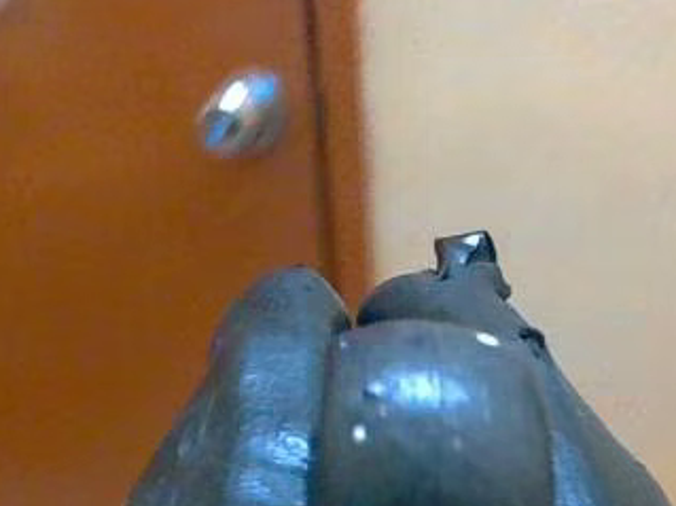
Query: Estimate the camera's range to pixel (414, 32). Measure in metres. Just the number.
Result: 0.63
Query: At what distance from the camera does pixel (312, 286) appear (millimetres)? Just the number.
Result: 85
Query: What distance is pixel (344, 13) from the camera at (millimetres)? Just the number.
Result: 622
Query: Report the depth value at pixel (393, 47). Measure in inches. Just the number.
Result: 25
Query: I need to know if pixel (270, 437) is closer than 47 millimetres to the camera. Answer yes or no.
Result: no
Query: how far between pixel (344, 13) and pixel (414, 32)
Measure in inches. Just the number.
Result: 2
